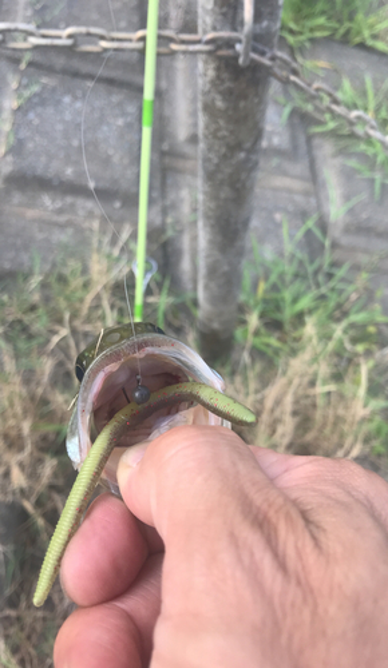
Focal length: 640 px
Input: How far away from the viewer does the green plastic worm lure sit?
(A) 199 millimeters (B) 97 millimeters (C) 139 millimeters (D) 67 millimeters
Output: (A)
